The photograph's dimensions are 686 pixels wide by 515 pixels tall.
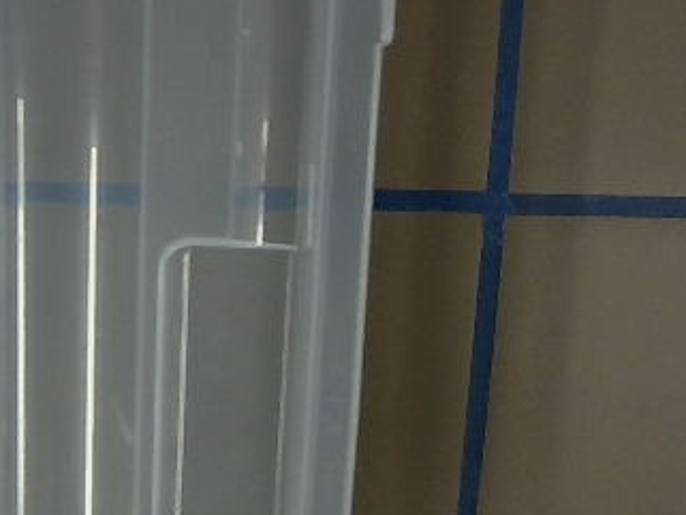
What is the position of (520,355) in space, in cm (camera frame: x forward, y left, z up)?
(48.2, -8.3, -4.7)

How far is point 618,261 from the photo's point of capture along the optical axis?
48.0 centimetres

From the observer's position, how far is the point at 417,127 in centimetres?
45.4

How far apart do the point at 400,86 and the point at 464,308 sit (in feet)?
0.35

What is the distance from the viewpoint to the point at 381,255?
46.3cm

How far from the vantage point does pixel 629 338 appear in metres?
0.49

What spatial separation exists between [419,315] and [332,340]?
0.20 m

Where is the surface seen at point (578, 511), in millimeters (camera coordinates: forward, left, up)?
(502, -114, -125)

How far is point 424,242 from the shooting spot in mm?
464

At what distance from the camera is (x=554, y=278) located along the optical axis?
47.7 cm

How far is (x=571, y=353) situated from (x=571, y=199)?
7.3 cm

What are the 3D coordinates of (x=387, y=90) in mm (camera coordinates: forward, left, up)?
(448, -19, 74)

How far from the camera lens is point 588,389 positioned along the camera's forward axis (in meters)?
0.49

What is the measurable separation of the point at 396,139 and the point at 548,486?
0.610 feet

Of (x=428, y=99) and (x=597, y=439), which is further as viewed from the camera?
(x=597, y=439)

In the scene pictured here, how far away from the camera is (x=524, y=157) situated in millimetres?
464

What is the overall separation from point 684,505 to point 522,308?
13.3 cm

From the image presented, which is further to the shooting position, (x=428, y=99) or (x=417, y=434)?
(x=417, y=434)

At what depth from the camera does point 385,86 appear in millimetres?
447

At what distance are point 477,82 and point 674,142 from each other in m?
0.10
